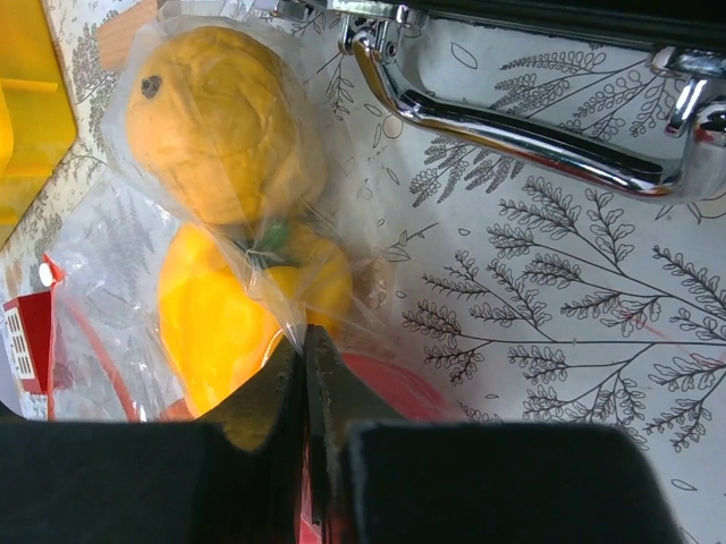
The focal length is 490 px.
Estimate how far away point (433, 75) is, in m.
0.170
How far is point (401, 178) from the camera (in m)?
0.187
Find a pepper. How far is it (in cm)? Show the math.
Location: (219, 328)
Edges: (161, 339), (326, 239)
Span in pixels = √((326 − 161)² + (339 − 239)²) = 193 px
True span ≈ 7.4 cm
Distance from the camera = focal length × true span / span in pixels = 490 × 7.4 / 193 = 18.8 cm
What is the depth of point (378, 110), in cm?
18.9
